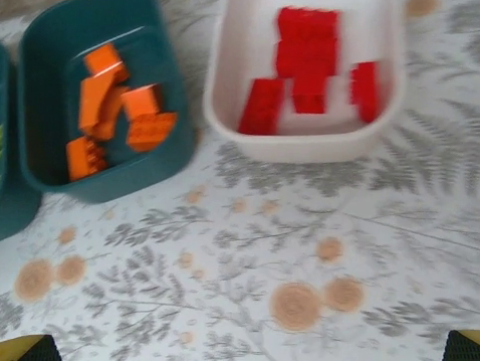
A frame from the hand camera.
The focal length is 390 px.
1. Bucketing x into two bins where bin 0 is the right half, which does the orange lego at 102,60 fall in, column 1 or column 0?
column 1
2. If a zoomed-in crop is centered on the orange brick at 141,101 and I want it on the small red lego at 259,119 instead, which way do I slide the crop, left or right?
right
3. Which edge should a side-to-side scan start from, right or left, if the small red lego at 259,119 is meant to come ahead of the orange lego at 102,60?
right
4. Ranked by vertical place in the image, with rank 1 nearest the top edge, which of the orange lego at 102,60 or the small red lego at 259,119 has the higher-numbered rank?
the small red lego
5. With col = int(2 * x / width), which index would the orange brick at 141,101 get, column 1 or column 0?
column 0
